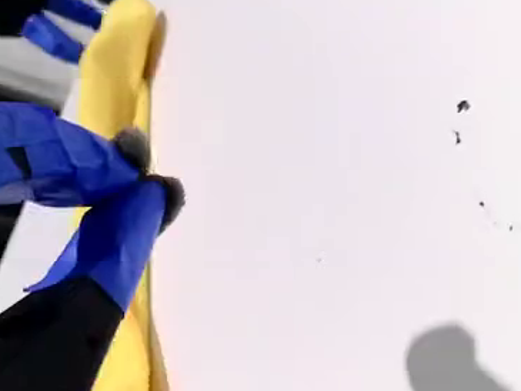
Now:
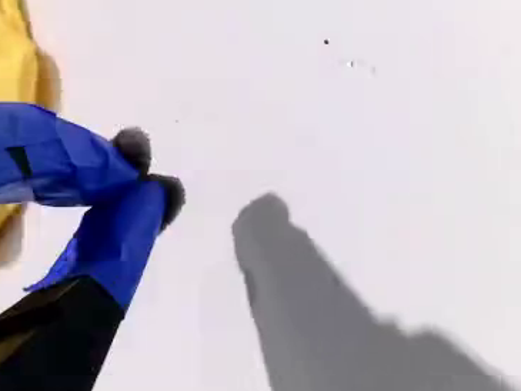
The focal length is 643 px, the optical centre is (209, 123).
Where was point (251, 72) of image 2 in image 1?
[422, 240]
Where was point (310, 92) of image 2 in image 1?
[487, 268]
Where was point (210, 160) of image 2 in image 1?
[375, 321]
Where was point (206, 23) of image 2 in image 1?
[373, 188]
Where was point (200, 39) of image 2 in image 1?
[367, 202]
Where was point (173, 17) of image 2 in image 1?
[338, 178]
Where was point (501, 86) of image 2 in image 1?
out of view
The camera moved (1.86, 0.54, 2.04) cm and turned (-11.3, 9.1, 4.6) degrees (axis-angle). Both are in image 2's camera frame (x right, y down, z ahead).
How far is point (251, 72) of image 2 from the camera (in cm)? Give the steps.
Match in image 1: (422, 240)
Lens distortion: small
Corrected for the turn = (422, 240) rotated by (11.3, -9.1, -4.6) degrees = (314, 97)
Parallax in x = 314 − 251 = 63 px
Pixels from centre = 314 − 209 = 105 px
Depth = (focal length × move right − pixels from centre × move ahead) / parallax = (643 × 1.86 − 105 × 2.04) / 63 = (1195.98 − 214.2) / 63 = 981.78 / 63 = 15.6 cm
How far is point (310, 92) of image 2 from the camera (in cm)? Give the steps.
Match in image 1: (487, 268)
Lens distortion: small
Corrected for the turn = (487, 268) rotated by (11.3, -9.1, -4.6) degrees = (373, 118)
Parallax in x = 373 − 310 = 63 px
Pixels from centre = 373 − 209 = 164 px
Depth = (focal length × move right − pixels from centre × move ahead) / parallax = (643 × 1.86 − 164 × 2.04) / 63 = (1195.98 − 334.56) / 63 = 861.42 / 63 = 13.7 cm
